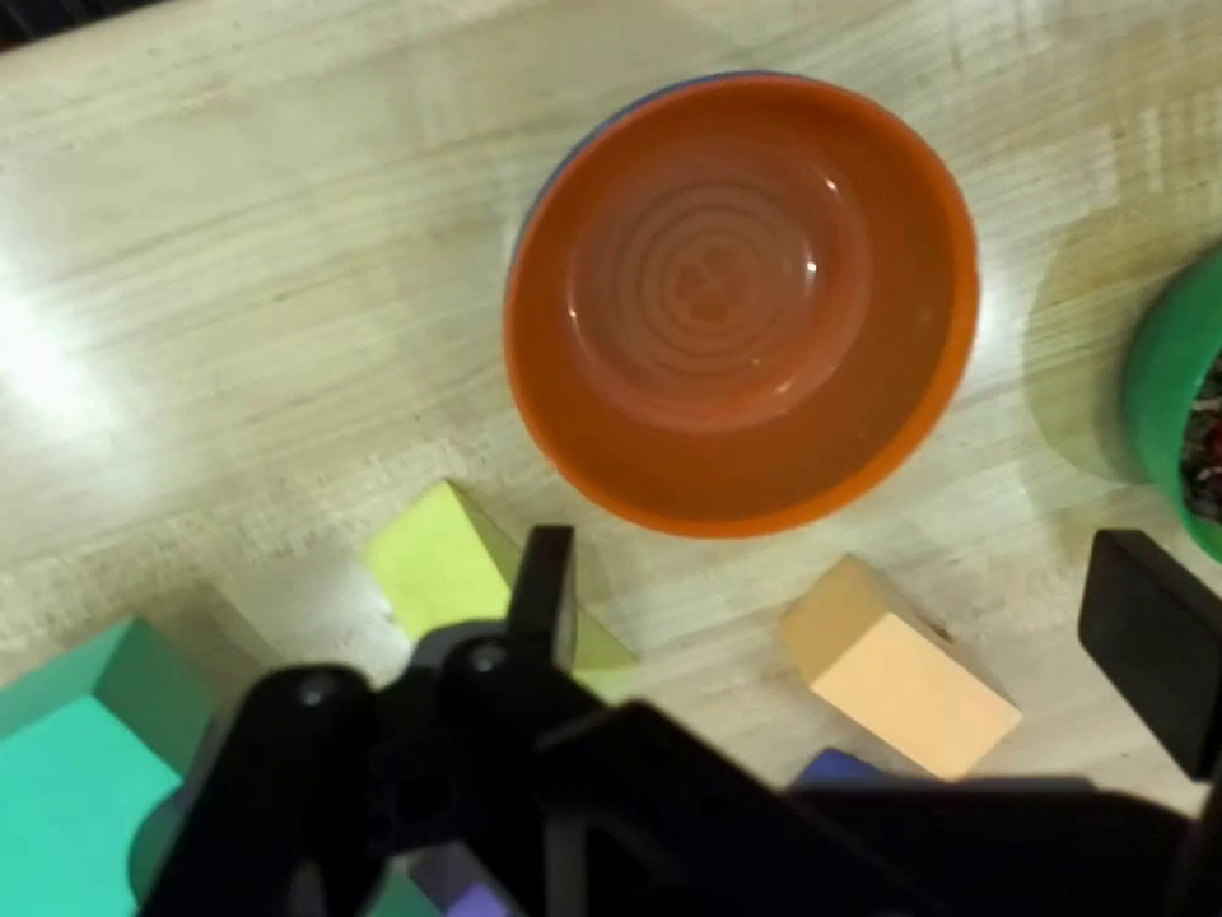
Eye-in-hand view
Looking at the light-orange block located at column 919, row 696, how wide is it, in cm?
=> roughly 4.1 cm
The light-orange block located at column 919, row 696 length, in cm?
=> roughly 8.3 cm
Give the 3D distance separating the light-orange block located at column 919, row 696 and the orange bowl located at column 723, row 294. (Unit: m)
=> roughly 0.148 m
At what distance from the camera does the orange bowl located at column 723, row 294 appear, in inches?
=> roughly 10.9 in
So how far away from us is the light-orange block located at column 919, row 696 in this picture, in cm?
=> roughly 31.1 cm
